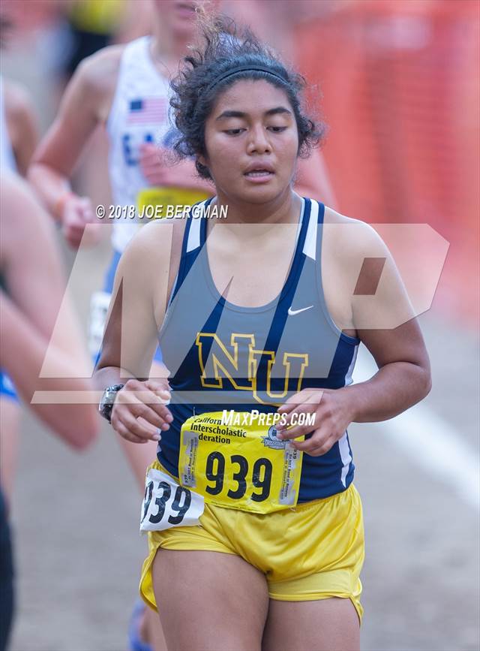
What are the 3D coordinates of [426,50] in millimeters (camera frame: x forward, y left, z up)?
(18734, -1386, 2042)

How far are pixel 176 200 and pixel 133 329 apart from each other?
2.59 m

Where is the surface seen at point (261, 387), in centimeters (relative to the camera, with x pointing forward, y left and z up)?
(510, -4, -13)

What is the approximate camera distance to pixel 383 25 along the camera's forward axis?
64.8ft

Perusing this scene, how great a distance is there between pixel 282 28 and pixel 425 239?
6.60m

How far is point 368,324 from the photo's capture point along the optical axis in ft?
16.9

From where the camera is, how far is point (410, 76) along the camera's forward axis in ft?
62.5

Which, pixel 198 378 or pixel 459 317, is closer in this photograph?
pixel 198 378

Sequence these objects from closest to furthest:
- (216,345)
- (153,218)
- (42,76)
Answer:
(216,345), (153,218), (42,76)

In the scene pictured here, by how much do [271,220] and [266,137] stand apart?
10.9 inches

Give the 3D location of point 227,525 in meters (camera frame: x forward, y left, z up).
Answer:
(5.14, 0.03, -0.41)

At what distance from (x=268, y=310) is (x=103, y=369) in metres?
0.55

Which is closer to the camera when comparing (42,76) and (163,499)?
(163,499)

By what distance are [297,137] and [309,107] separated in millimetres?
404

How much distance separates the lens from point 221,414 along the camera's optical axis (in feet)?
16.8

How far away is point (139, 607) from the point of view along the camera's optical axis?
828cm

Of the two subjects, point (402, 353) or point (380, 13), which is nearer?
point (402, 353)

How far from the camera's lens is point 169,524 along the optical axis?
5.21 m

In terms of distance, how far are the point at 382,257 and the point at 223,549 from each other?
2.23ft

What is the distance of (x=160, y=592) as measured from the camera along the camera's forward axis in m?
5.22

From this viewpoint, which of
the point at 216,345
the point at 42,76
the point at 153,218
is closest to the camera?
the point at 216,345

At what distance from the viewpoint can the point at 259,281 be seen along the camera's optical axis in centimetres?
517

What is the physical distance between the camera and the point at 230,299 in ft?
16.9
